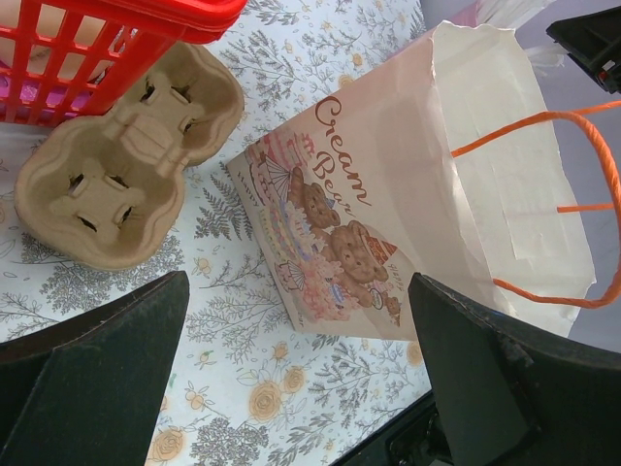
Should the end effector go left or right so it's aligned with the bag at <359, 199>? Right
Would the bag at <359, 199> remain out ahead of the end effector after it moves 0.05 m forward? Return a boolean. True
